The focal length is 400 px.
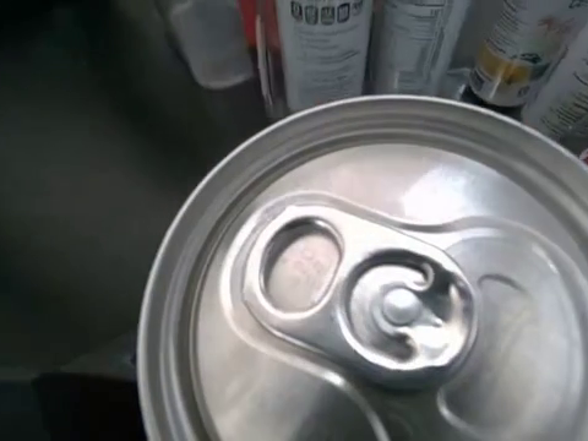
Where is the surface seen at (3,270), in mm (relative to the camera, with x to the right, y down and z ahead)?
(-225, 39, 314)

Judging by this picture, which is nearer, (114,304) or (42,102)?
(114,304)

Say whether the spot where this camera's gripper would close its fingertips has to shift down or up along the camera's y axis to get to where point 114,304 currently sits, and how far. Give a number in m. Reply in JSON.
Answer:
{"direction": "down", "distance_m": 0.042}

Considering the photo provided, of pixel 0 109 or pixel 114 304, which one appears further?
pixel 0 109

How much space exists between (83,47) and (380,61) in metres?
0.339

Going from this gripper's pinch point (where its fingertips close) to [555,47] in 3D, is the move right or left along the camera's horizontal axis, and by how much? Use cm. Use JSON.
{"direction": "right", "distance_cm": 17.7}

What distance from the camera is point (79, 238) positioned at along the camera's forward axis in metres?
0.324

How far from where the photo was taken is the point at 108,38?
1.443 ft

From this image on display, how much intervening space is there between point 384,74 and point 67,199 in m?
0.276

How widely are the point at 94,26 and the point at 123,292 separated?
0.325m

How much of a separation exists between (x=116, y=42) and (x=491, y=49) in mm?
375

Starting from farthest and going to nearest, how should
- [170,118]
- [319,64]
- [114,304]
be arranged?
1. [170,118]
2. [114,304]
3. [319,64]

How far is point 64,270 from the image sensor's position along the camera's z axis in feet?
1.021

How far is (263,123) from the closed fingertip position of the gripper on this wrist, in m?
0.283

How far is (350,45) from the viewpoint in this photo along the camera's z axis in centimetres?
23.8

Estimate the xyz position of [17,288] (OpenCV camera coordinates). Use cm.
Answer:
(-20.9, 5.2, 30.6)

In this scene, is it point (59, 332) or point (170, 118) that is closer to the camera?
point (59, 332)

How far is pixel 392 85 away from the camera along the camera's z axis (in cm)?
28.1

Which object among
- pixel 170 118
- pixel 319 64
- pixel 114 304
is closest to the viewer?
pixel 319 64

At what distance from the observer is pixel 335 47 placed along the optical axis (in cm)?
23.6

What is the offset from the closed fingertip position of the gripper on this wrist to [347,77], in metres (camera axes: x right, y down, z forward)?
(0.020, -0.113, 0.151)

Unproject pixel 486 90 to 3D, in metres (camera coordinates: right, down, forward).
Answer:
(0.169, -0.114, 0.341)

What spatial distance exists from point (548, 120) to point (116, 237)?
32.5 cm

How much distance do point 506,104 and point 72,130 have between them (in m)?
0.394

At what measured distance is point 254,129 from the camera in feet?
1.196

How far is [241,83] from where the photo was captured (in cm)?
39.2

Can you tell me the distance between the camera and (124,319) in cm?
29.0
